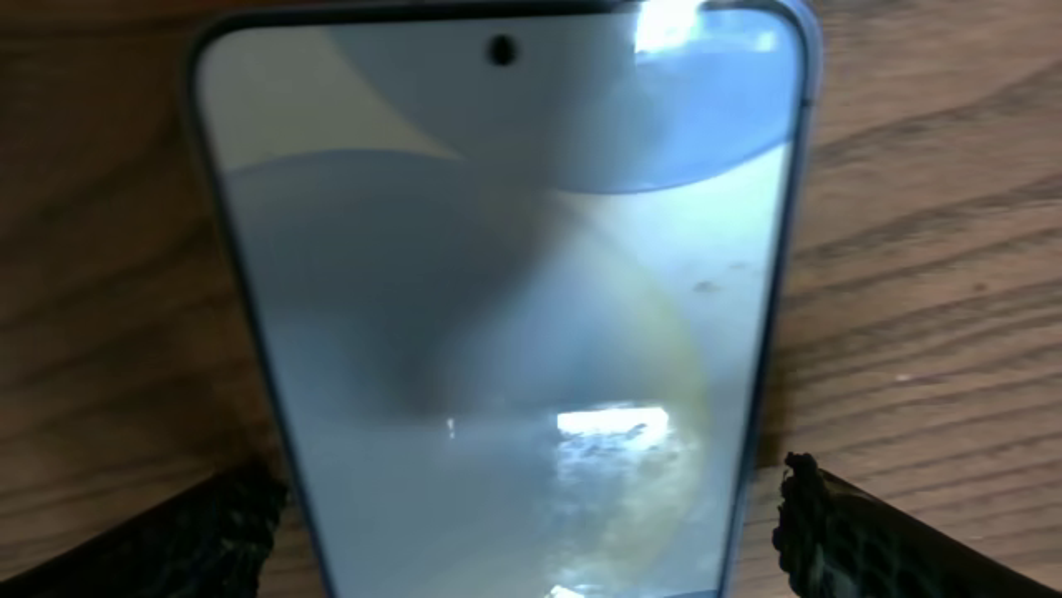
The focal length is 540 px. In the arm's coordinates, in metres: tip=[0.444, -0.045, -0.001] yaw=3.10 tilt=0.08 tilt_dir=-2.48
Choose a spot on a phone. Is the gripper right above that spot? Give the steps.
Phone: pixel (503, 168)
Where the gripper would land: (527, 490)
Gap right in the picture ~ -0.003 m
Gap up in the picture ~ 0.056 m
Picture right, in the arm's axes = (cos(yaw), sin(yaw)) = (cos(3.10), sin(3.10)) = (-0.999, 0.042)
Picture up, in the arm's axes = (-sin(yaw), cos(yaw)) = (-0.042, -0.999)
Move = gap right * picture right + gap up * picture up = -0.003 * (-0.999, 0.042) + 0.056 * (-0.042, -0.999) = (0.001, -0.056) m
Target = tip + move = (0.444, -0.045) + (0.001, -0.056) = (0.445, -0.101) m
Length of the move = sqrt(0.001**2 + (-0.056)**2) = 0.056 m
Lined up (within 0.02 m)? 0.056 >= 0.02, so no
